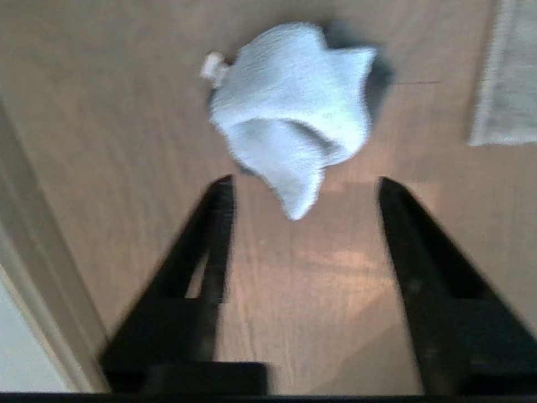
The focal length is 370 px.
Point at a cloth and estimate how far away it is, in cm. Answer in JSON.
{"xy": [292, 112], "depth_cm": 22.5}
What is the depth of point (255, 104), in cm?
22.8
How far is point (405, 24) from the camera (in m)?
0.27
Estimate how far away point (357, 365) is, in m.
0.50
